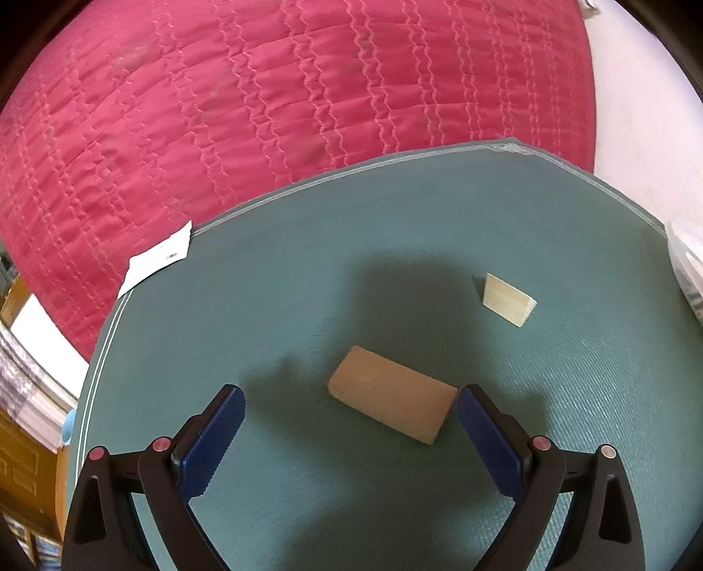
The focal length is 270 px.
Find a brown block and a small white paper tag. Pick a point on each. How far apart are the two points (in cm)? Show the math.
Brown block: pixel (396, 395), depth ≈ 12.4 cm
Small white paper tag: pixel (172, 251), depth ≈ 32.9 cm
Gap across the image ≈ 31.6 cm
Depth gap = 32.9 - 12.4 = 20.5 cm
Total distance = sqrt(gap across the image^2 + depth gap^2) = sqrt(31.6^2 + 20.5^2) = 37.7 cm
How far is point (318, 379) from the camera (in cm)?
15.3
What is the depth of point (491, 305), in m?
0.154
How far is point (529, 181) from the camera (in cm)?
26.9
